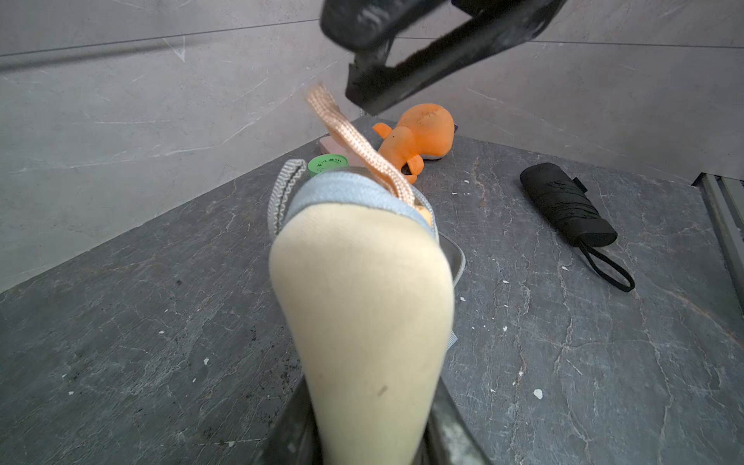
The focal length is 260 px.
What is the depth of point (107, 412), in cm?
22.1
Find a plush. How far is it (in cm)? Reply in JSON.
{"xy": [419, 139], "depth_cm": 49.1}
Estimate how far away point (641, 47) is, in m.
0.433
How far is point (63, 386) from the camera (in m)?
0.238
